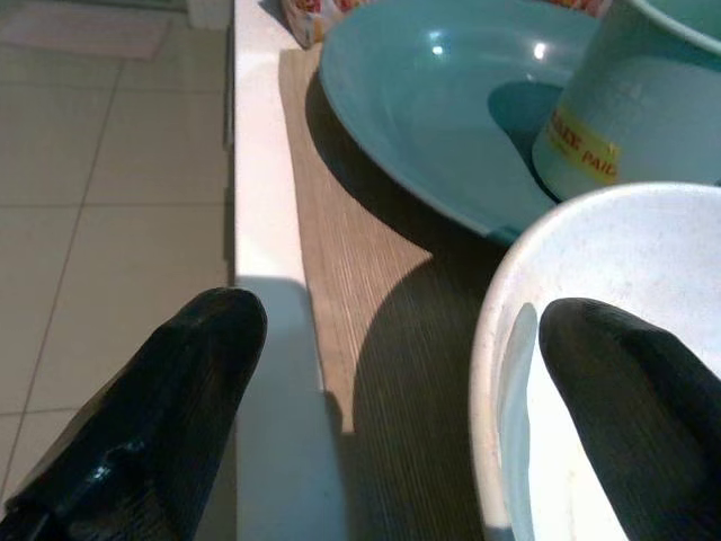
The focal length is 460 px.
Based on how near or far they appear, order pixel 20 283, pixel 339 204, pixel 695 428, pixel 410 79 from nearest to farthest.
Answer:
pixel 695 428 < pixel 339 204 < pixel 410 79 < pixel 20 283

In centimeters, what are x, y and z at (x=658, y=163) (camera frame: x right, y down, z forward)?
(11.0, -4.0, 17.0)

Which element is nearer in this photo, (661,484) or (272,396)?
(661,484)

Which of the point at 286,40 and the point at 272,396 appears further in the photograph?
the point at 286,40

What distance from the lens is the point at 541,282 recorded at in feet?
0.385

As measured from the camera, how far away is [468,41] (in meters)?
0.257

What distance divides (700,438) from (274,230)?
14.9 cm

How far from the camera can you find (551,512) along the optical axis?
11.9 cm

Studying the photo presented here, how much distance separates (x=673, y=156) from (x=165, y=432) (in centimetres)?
18.5

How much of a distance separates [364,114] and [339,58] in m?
0.034

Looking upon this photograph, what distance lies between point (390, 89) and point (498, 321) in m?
0.157

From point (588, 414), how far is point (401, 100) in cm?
17.7

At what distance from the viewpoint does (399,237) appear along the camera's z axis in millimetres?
185

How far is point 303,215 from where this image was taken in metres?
0.186

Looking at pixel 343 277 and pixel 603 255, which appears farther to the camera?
pixel 343 277

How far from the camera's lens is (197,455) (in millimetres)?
70

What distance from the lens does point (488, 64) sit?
0.262m

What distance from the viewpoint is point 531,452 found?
123mm

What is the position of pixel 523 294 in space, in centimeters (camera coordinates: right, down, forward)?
(3.8, 0.6, 11.0)

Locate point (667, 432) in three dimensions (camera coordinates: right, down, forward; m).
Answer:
(0.044, 0.023, 0.066)

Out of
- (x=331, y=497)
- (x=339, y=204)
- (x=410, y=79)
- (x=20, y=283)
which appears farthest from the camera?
(x=20, y=283)

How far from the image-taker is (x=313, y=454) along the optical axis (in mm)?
131

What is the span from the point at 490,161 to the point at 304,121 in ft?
0.303
